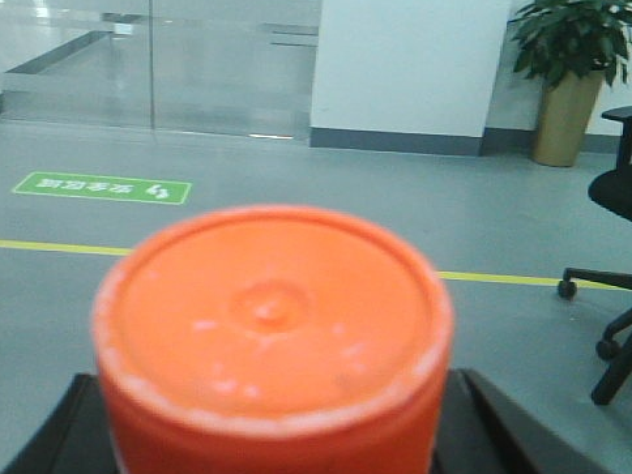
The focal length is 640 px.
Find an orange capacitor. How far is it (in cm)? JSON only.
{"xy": [273, 378], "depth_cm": 7.4}
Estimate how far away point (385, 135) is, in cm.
366.5
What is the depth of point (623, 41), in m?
3.279
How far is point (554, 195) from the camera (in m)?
3.212
